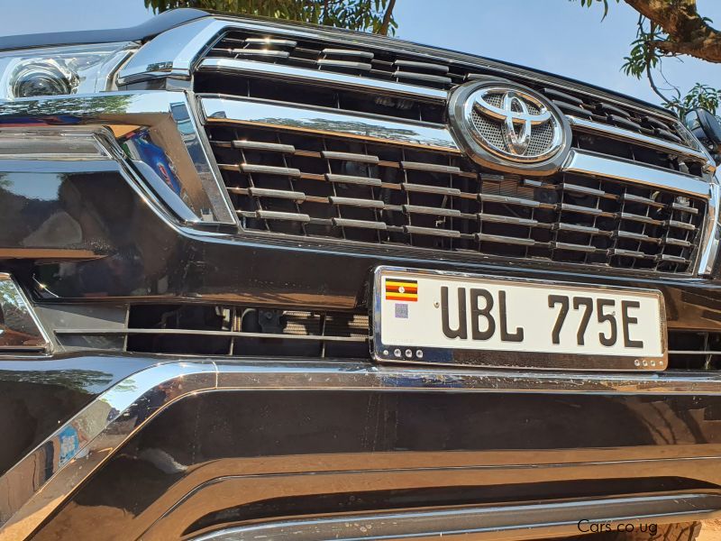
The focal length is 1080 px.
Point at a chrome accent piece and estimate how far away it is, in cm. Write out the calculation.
Position in the image: (324, 123)
Endpoints: (202, 106), (454, 142)
Apparent span = √((454 − 202)² + (142 − 106)²) = 255 px
Actual span ≈ 39.8 cm
Depth = focal length × actual span ÷ apparent span = 1080 × 39.8 ÷ 255 = 168.6 cm
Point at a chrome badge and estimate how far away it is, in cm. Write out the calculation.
Position in the image: (509, 127)
Endpoints: (450, 101), (567, 152)
Apparent span = √((567 − 450)² + (152 − 101)²) = 128 px
Actual span ≈ 21.6 cm
Depth = focal length × actual span ÷ apparent span = 1080 × 21.6 ÷ 128 = 182.2 cm
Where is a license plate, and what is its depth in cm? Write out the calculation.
Position in the image: (515, 321)
Endpoints: (375, 313), (664, 332)
Apparent span = √((664 − 375)² + (332 − 313)²) = 290 px
Actual span ≈ 46.3 cm
Depth = focal length × actual span ÷ apparent span = 1080 × 46.3 ÷ 290 = 172.4 cm
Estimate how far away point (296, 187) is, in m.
1.68
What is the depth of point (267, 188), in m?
1.67
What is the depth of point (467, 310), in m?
1.69
